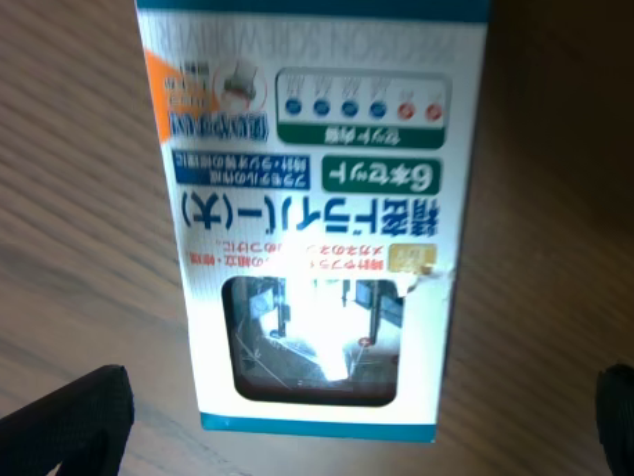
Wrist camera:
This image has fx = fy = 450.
The fingertips will meet the packet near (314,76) after a gripper-frame move of 0.013 meters left, 0.058 meters up and 0.033 meters forward.
